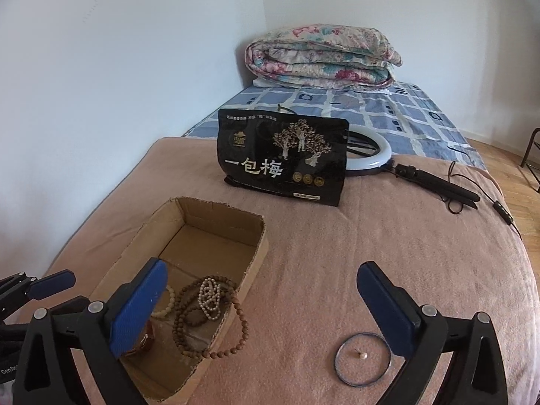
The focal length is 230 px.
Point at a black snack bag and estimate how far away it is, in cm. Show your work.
Position in the image: (286, 155)
Edge pixels: (276, 194), (284, 113)
Span in pixels = √((284 − 276)² + (194 − 113)²) = 81 px
Physical span ≈ 14.4 cm
Distance from the camera = focal length × physical span / span in pixels = 230 × 14.4 / 81 = 40.9 cm
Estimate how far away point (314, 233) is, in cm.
35.1
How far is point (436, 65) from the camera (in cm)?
99.9
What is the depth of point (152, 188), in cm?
48.6
